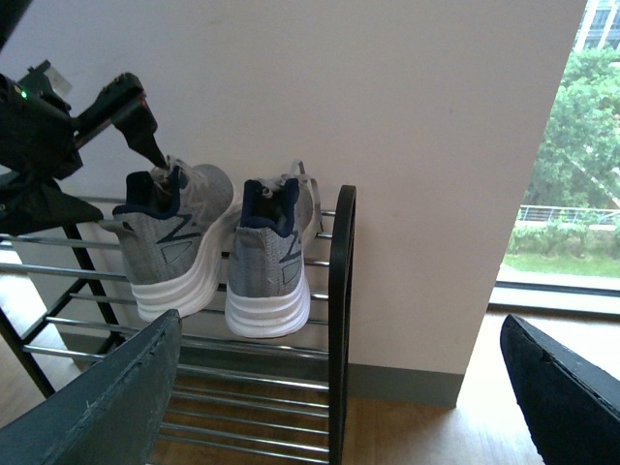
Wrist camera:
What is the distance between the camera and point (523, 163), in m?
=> It's 0.519 meters away.
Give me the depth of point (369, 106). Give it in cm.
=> Roughly 50.0 centimeters from the viewpoint.
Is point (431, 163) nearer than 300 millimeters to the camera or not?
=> no
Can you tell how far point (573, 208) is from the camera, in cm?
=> Maybe 100.2 centimeters.
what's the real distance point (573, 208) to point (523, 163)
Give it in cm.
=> My estimate is 62.8 centimeters.
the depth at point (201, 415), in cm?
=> Its depth is about 83.3 centimeters.
